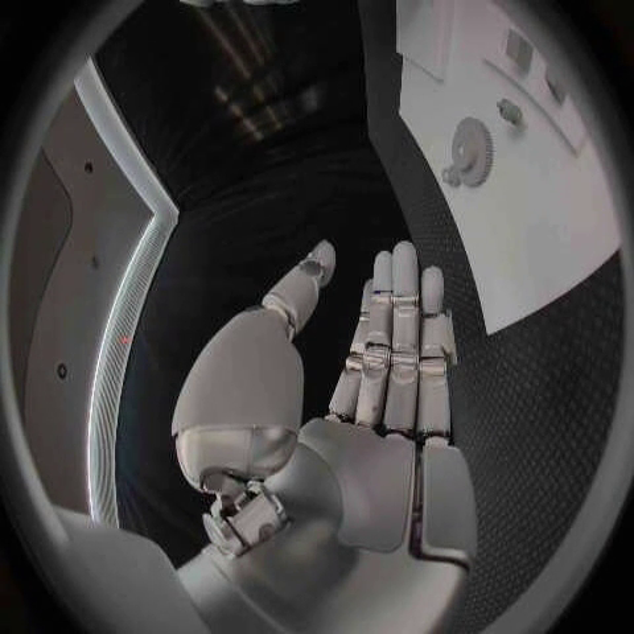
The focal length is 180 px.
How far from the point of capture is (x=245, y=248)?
100.6cm

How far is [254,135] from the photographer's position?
43.41 inches

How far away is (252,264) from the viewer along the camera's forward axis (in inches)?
37.75

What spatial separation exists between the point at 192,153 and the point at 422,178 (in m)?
1.787

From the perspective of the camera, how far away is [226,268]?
38.93 inches

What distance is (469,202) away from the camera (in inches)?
5.28

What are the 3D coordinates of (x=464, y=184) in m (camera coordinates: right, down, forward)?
(0.142, -0.105, 0.124)

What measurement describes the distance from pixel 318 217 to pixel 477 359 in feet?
3.209

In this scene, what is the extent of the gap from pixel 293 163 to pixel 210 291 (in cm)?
95.7

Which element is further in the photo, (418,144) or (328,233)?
(328,233)

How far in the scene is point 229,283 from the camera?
951mm

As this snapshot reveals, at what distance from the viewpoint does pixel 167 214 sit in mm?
1249

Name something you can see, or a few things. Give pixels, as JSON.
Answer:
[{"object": "gear", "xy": [469, 147]}, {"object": "board", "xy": [555, 251]}]

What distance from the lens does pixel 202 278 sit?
1.008 meters

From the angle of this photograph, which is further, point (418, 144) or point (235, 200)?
point (235, 200)

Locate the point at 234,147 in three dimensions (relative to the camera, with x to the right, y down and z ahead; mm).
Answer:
(-707, -1130, 1137)

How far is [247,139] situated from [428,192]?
1538 millimetres
